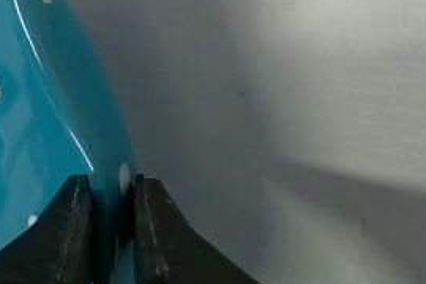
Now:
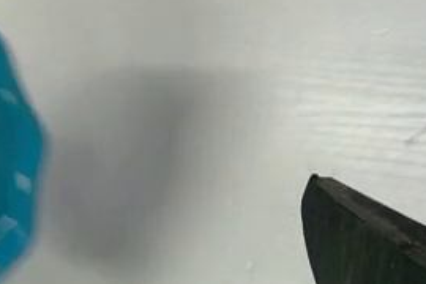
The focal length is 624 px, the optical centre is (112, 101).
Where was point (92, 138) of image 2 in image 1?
hidden
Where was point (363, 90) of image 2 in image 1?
out of view
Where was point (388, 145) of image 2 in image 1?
out of view
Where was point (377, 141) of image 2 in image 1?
out of view
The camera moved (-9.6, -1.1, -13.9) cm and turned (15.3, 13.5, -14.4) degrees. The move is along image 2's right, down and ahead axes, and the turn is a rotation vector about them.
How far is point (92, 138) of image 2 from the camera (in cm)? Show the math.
Match in image 1: hidden, so can't triangulate
Depth by eye ≈ 39.7 cm
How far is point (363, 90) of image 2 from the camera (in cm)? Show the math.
Match in image 1: out of view, so can't triangulate
Depth by eye ≈ 28.0 cm
